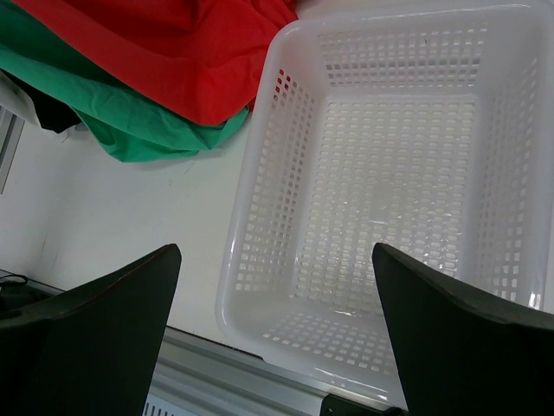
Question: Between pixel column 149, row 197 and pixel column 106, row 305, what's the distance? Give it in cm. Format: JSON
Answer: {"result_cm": 47.5}

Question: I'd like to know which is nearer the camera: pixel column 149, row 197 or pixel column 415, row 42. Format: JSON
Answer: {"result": "pixel column 415, row 42"}

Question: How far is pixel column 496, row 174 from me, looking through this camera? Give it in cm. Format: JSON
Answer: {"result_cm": 31.7}

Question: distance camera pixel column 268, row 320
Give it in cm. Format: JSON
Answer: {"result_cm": 35.8}

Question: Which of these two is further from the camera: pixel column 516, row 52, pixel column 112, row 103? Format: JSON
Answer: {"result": "pixel column 112, row 103"}

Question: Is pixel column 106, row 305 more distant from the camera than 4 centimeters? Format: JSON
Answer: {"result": true}

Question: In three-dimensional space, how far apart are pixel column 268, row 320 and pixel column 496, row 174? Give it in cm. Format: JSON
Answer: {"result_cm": 26.7}

